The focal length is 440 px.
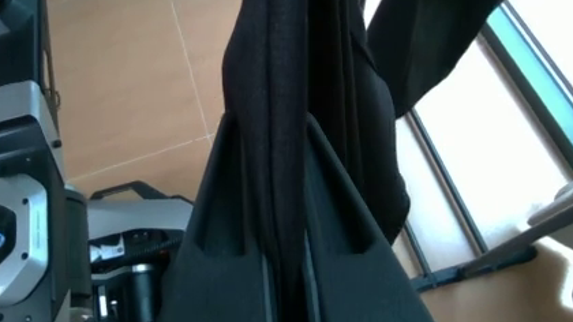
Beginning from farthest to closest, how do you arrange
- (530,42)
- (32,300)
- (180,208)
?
1. (530,42)
2. (180,208)
3. (32,300)

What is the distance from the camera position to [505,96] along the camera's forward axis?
4.650 feet

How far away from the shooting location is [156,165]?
1.404m

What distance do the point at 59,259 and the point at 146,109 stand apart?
108.3cm

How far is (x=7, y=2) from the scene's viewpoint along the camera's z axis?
0.528 m

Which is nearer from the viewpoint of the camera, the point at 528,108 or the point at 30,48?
the point at 30,48

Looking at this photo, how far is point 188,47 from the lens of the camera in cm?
157.0

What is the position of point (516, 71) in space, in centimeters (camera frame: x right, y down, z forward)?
(68.8, -27.3, 139.6)

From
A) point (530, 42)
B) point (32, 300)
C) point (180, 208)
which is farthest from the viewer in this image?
point (530, 42)

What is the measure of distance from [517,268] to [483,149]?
33.7 centimetres

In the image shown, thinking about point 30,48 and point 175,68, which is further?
point 175,68

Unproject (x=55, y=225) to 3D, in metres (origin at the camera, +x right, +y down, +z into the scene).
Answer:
(-0.260, 0.074, 0.473)

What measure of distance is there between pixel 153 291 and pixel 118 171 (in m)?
0.506

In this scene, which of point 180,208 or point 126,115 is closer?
point 180,208

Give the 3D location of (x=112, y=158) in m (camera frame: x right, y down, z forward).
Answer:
(-0.584, -0.006, 1.425)

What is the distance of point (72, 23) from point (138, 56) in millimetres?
355

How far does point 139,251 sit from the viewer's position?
107.9 centimetres

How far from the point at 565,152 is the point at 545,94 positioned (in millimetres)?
170

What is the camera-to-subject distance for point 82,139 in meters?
1.458

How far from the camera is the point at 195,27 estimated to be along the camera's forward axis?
5.243 feet

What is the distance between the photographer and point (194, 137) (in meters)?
1.433

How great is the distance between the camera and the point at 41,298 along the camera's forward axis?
17.18 inches

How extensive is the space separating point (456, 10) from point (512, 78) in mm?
960
